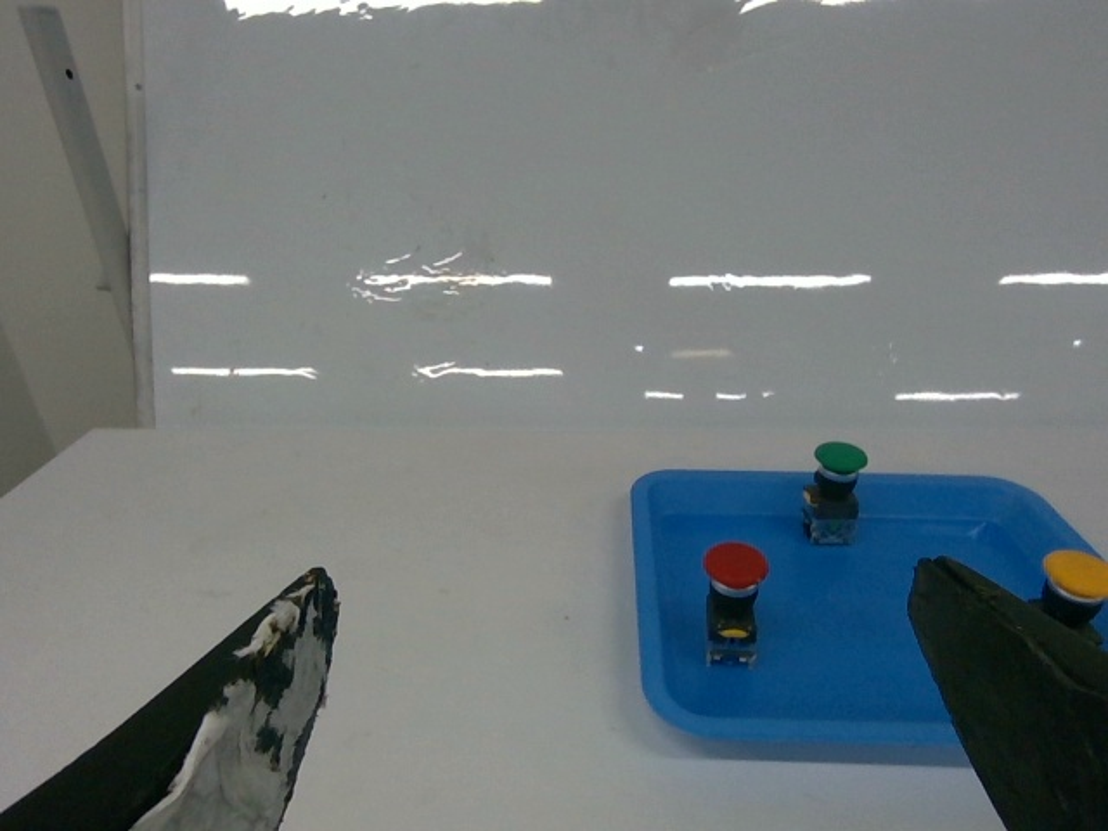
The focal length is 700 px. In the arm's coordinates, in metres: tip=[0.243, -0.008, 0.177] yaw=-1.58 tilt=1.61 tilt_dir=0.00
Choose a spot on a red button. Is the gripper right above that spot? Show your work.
Red button: at (733, 568)
Spot straight below the gripper: below the picture
Offset right in the picture ≈ 0.089 m
Offset up in the picture ≈ 0.246 m
Picture right, in the arm's axes = (cos(yaw), sin(yaw)) = (cos(-1.58), sin(-1.58)) = (-0.009, -1.000)
Picture up, in the arm's axes = (-sin(yaw), cos(yaw)) = (1.000, -0.009)
Move = offset right × picture right + offset up × picture up = 0.089 × (-0.009, -1.000) + 0.246 × (1.000, -0.009) = (0.245, -0.091) m
Target = tip + move = (0.243, -0.008) + (0.245, -0.091) = (0.488, -0.099) m
Distance to move = √(0.245² + (-0.091)²) = 0.261 m
Lined up (within 0.02 m)? 0.261 ≥ 0.02, so no
